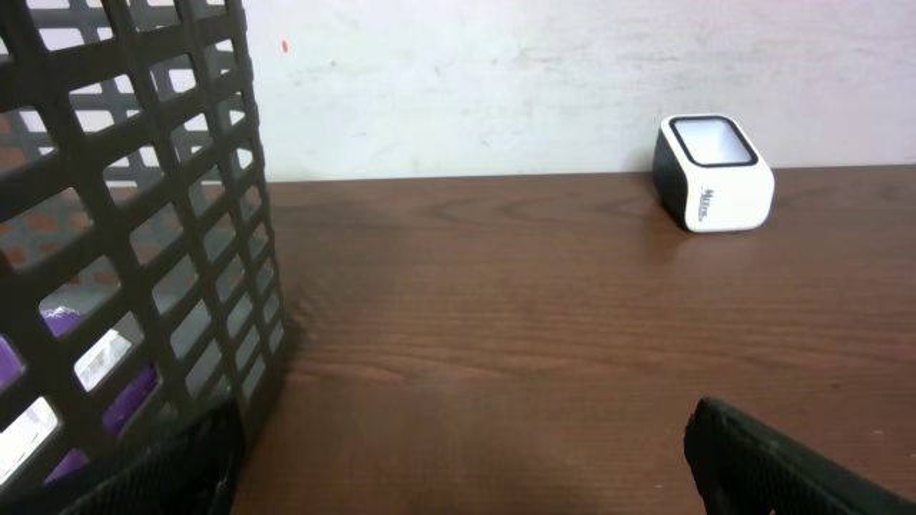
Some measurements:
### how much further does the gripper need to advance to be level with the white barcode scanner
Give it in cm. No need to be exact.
Around 37 centimeters to go.

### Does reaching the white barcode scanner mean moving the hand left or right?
Should be right.

